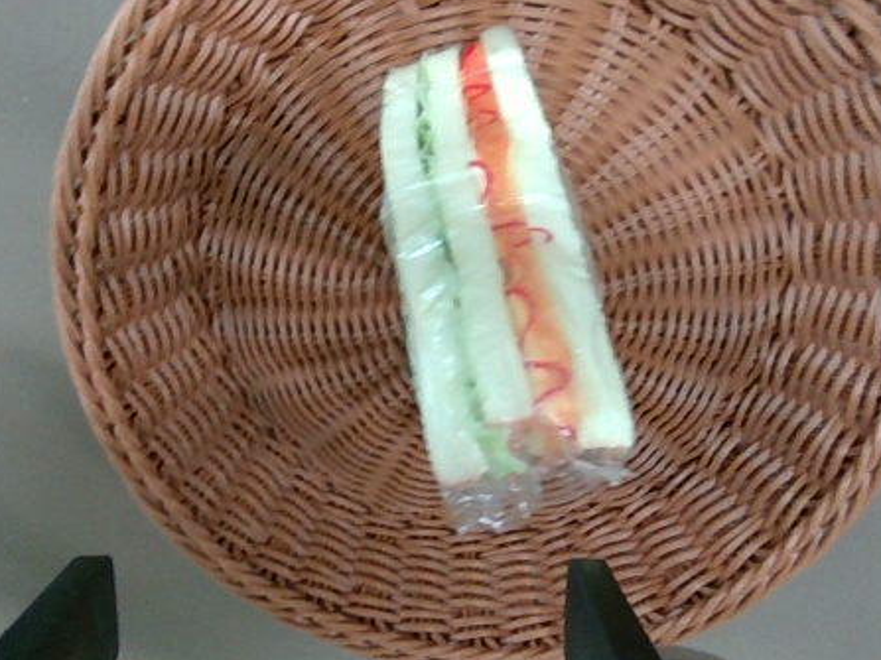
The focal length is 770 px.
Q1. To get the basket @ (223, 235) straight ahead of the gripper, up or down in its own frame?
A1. Up.

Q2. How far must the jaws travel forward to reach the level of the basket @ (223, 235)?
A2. Roughly 5.7 inches.

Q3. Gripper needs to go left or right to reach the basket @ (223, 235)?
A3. Left.

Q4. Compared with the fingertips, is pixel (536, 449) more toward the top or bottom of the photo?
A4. Top.

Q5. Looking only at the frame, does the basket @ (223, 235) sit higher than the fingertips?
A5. Yes.

